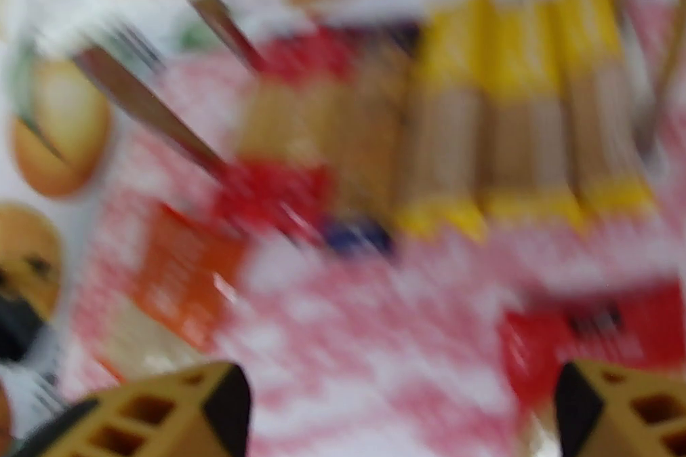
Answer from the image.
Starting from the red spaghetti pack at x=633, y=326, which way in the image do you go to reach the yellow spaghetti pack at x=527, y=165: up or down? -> up
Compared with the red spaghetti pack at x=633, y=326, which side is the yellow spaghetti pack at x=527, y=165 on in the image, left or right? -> left
